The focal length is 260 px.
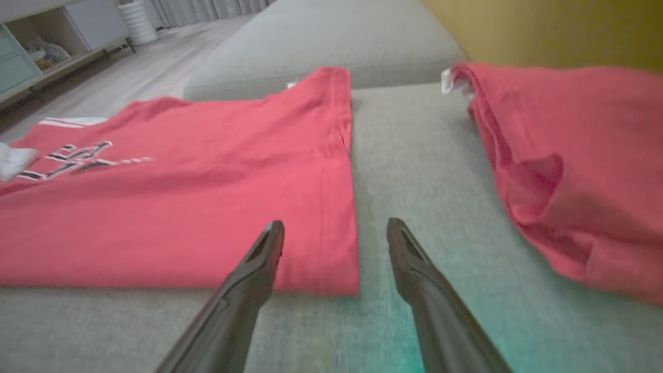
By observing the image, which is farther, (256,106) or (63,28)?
(63,28)

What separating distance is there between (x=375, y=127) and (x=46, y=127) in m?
0.370

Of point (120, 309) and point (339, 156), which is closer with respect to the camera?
point (120, 309)

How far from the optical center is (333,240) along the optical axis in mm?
112

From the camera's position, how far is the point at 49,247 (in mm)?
133

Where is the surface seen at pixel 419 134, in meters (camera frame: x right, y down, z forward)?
(0.064, -0.053, 0.186)

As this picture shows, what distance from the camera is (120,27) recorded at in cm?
215.3

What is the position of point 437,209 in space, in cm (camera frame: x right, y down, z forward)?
(5.6, 0.1, 13.5)

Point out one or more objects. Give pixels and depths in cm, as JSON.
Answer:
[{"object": "garment", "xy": [206, 207], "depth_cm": 14.3}, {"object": "raised cushion", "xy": [331, 46], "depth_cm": 45.3}]

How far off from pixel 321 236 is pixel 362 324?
0.130 ft

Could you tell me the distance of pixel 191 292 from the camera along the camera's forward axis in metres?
0.116

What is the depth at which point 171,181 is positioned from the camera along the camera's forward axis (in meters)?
0.157

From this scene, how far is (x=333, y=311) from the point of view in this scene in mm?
105

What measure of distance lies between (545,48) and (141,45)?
3.393m

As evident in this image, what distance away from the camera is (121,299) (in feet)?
0.383

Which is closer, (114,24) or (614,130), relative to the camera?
(614,130)

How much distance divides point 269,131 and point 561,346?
201mm

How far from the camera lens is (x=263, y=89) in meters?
0.448
